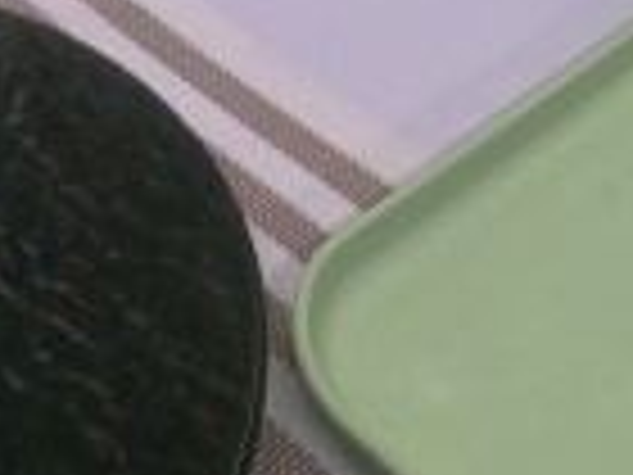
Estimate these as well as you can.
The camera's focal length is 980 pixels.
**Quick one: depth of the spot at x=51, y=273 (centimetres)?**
approximately 19.4 centimetres

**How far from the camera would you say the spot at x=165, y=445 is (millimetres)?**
approximately 165 millimetres

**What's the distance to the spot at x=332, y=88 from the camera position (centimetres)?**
approximately 26.6 centimetres

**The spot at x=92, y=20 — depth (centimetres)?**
approximately 27.3 centimetres

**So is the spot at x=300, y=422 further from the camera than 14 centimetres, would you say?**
yes

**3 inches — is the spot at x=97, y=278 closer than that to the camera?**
no

